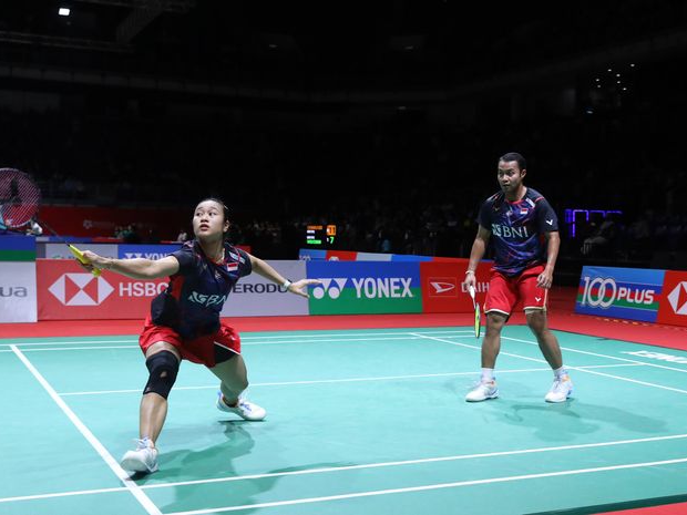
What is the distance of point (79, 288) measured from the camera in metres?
13.6

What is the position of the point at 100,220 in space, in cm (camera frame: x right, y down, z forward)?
(-1046, -157, 3570)

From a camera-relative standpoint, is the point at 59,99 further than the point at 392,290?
Yes

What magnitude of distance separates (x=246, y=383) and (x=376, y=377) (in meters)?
2.85

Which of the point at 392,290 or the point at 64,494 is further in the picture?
the point at 392,290

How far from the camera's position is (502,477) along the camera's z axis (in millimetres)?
4962

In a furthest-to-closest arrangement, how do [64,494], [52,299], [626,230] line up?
[626,230], [52,299], [64,494]

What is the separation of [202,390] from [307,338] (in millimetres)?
4291

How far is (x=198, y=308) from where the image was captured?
5.40 meters

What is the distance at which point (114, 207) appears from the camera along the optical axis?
3615 centimetres

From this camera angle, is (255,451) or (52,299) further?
(52,299)

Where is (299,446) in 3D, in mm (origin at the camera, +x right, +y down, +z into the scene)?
(-298, 1289, 5668)

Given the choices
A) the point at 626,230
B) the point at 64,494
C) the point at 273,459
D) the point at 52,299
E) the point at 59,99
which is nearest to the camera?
the point at 64,494

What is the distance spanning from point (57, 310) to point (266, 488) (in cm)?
974

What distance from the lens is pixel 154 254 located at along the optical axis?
780 inches

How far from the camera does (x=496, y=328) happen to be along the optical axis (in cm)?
735

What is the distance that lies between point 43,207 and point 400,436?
3137 centimetres

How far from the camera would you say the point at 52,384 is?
797 cm

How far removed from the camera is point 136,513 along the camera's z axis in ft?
13.7

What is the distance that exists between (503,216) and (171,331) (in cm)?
343

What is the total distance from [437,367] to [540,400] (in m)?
2.07

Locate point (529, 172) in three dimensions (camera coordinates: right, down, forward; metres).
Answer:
(6.90, -3.17, 31.12)

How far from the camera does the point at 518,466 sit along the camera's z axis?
5.23 metres
